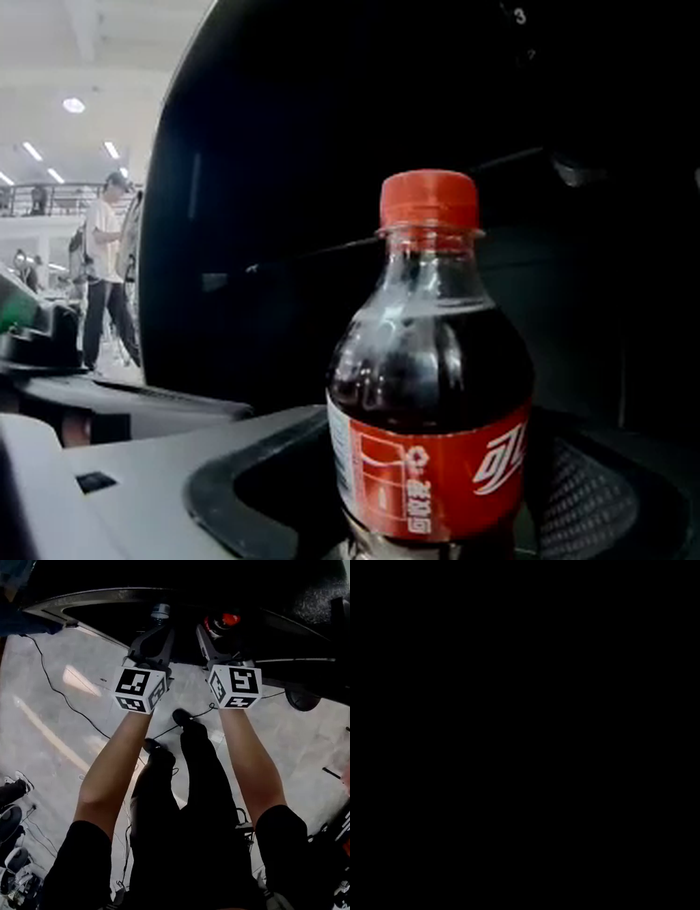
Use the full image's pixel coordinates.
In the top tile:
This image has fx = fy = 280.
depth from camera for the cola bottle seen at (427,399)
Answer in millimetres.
61
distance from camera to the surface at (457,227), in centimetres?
7.4
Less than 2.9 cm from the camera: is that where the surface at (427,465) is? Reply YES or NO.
NO
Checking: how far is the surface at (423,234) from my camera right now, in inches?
3.0
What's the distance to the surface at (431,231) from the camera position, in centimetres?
7.5
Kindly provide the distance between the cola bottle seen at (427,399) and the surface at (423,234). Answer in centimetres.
4.3
